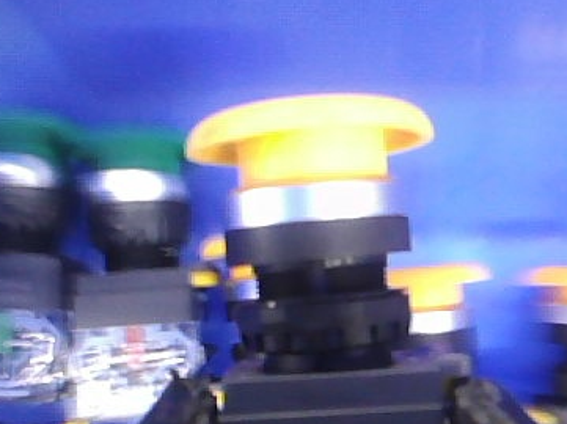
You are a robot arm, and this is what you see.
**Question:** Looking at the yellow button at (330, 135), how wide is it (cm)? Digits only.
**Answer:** 1.2

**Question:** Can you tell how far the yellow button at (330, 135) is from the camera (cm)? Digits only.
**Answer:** 11.6

